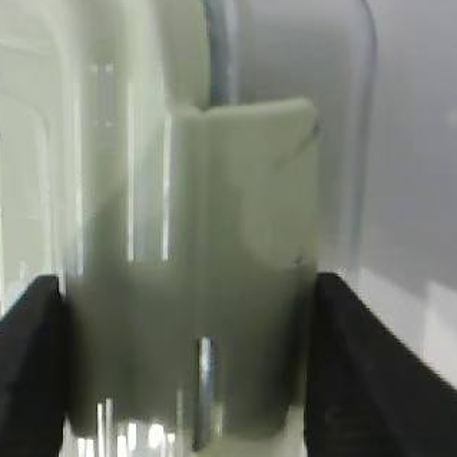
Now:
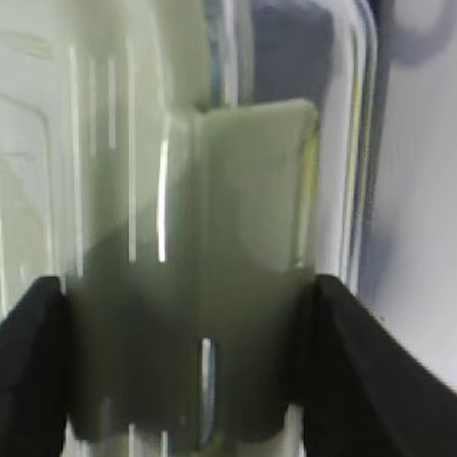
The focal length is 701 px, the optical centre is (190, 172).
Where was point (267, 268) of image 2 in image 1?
moved
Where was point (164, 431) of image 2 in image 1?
moved
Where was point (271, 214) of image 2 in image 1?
moved
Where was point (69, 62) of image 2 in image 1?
moved
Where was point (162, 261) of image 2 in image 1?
moved
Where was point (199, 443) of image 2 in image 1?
moved
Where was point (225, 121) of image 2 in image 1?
moved
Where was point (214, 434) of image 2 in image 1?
moved
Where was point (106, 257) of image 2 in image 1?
moved
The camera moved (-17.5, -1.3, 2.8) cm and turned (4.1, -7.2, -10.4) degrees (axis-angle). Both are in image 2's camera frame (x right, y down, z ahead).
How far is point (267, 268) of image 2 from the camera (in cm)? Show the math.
Same point in image 1: it moved, so can't triangulate
Estimated depth: about 9.7 cm
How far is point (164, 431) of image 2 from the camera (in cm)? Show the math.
Same point in image 1: it moved, so can't triangulate
Estimated depth: about 10.0 cm
